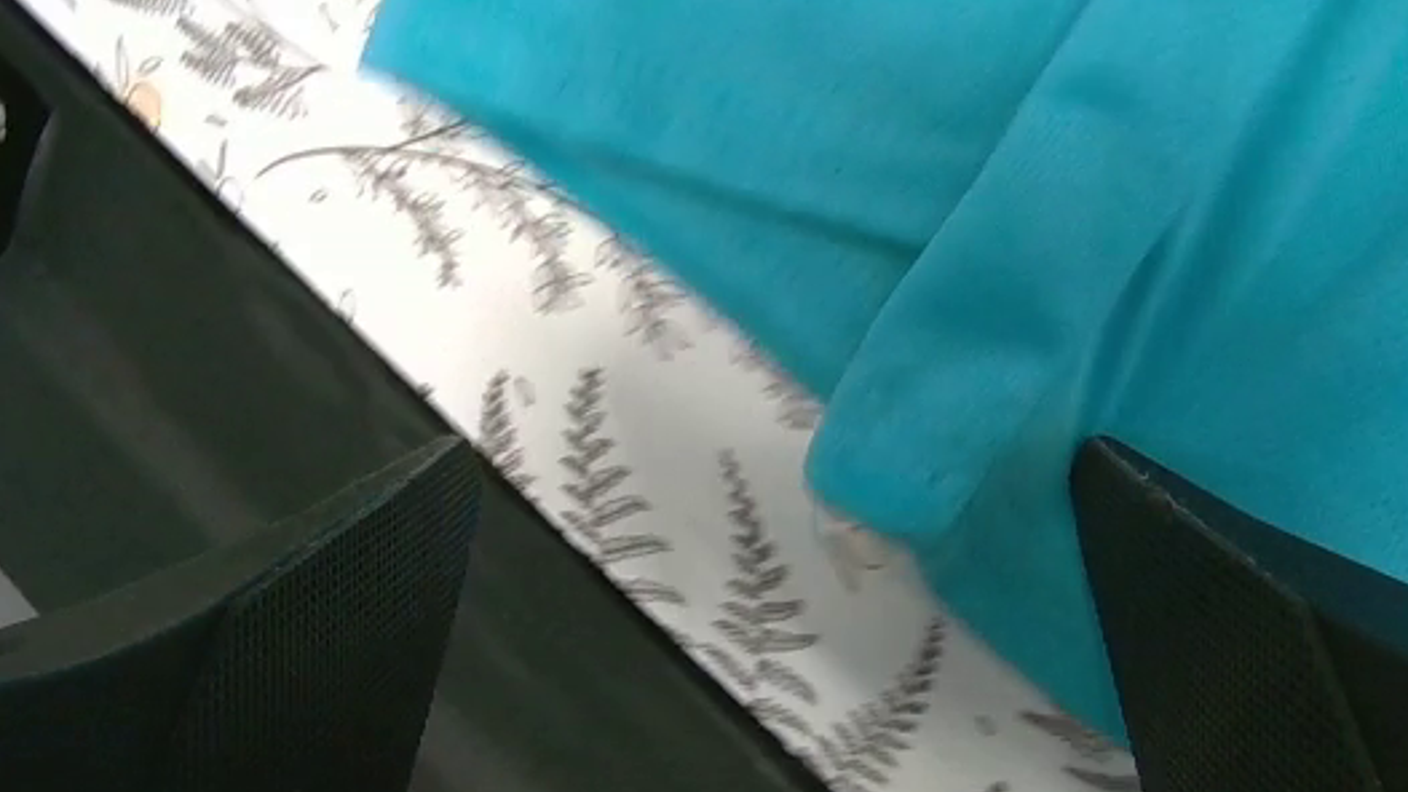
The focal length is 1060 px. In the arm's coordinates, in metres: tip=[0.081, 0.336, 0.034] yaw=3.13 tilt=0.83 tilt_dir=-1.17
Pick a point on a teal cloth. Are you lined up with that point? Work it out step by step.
Teal cloth: pixel (1130, 57)
Spot straight below the gripper: (826, 434)
Offset right in the picture ≈ 0.046 m
Offset up in the picture ≈ 0.055 m
Picture right, in the arm's axes = (cos(yaw), sin(yaw)) = (cos(3.13), sin(3.13)) = (-1.000, 0.012)
Picture up, in the arm's axes = (-sin(yaw), cos(yaw)) = (-0.012, -1.000)
Move = offset right · picture right + offset up · picture up = 0.046 · (-1.000, 0.012) + 0.055 · (-0.012, -1.000) = (-0.047, -0.054) m
New position = tip + move = (0.081, 0.336) + (-0.047, -0.054) = (0.034, 0.282) m
Distance to move = √((-0.047)² + (-0.054)²) = 0.072 m
Lined up (within 0.02 m)? 0.072 ≥ 0.02, so no
